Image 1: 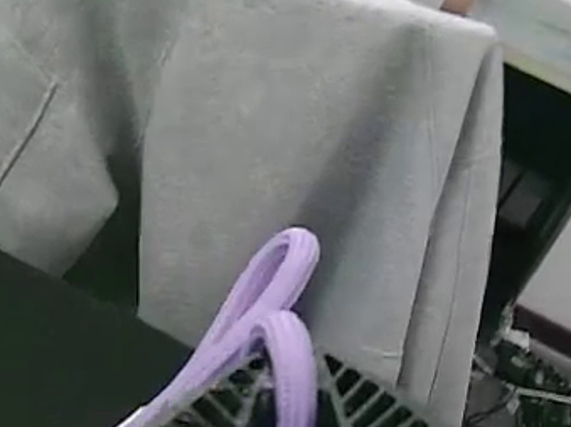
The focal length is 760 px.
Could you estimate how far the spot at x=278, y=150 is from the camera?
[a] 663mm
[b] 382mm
a
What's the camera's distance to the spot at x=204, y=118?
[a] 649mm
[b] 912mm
a
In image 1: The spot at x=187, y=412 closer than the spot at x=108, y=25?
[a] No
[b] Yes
b
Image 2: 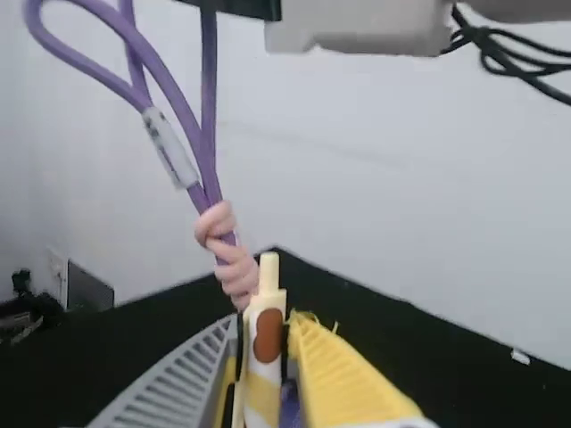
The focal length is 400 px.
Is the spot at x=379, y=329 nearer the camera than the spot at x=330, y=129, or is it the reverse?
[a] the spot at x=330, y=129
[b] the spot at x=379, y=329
b
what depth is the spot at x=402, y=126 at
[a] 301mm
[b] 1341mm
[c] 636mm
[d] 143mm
c
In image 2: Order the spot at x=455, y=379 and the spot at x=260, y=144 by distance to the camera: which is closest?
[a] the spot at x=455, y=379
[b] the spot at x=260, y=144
a
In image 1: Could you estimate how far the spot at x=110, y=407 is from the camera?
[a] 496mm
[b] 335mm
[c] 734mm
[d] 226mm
a
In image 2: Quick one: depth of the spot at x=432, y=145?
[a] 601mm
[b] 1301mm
a
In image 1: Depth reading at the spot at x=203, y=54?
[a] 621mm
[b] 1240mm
a
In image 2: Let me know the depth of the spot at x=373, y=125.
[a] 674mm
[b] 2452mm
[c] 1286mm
a
